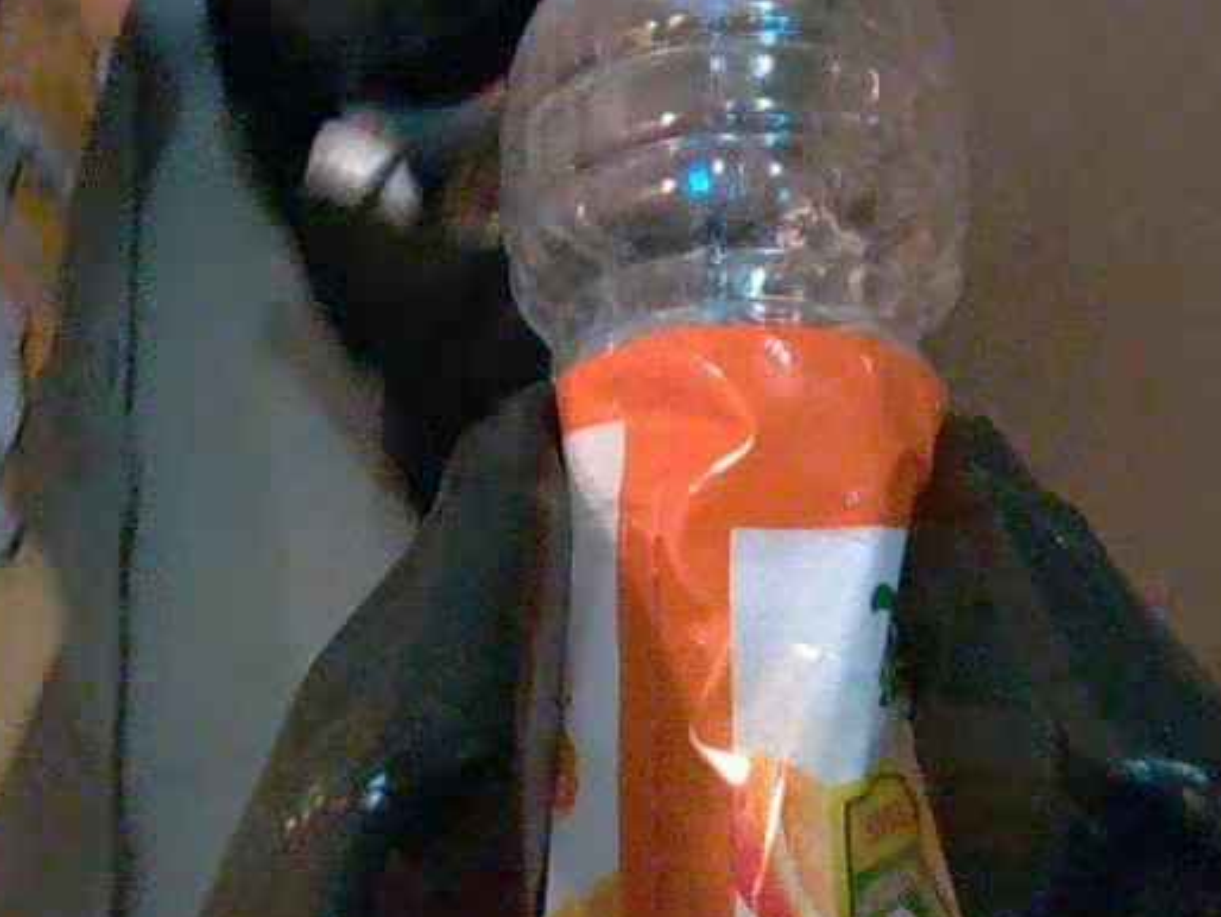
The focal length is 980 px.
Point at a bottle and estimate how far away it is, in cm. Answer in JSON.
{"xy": [732, 134], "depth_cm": 9.0}
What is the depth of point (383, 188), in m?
0.81
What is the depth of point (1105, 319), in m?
0.58
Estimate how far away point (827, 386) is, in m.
0.09
